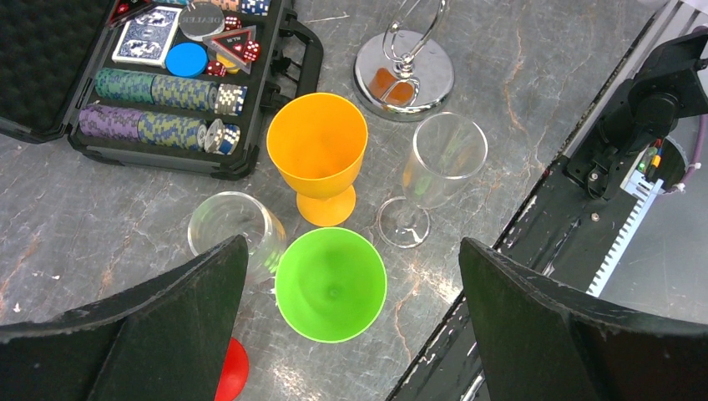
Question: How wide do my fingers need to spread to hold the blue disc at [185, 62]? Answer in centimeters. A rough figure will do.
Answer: Close to 5 cm.

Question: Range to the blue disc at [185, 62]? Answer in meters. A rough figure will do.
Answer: Roughly 0.44 m.

